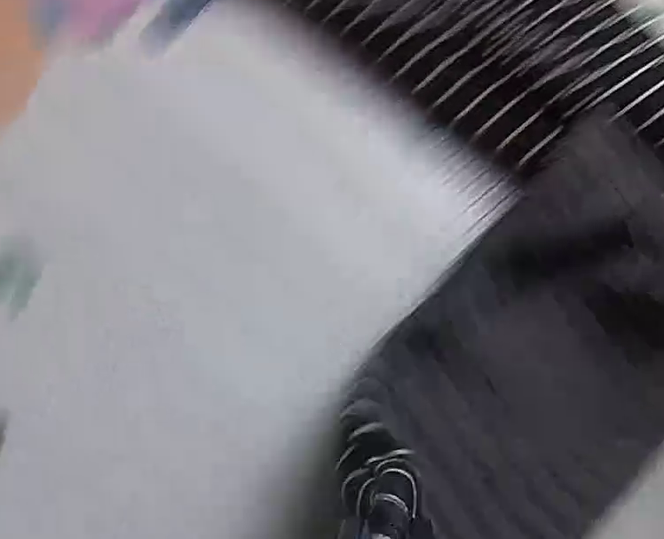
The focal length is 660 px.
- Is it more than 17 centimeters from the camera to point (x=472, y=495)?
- yep
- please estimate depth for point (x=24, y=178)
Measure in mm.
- 261 millimeters
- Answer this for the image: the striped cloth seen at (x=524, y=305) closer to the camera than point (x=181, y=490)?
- nope
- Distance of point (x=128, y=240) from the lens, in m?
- 0.257 meters
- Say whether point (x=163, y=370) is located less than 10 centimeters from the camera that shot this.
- nope
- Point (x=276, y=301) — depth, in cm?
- 25.7 centimeters
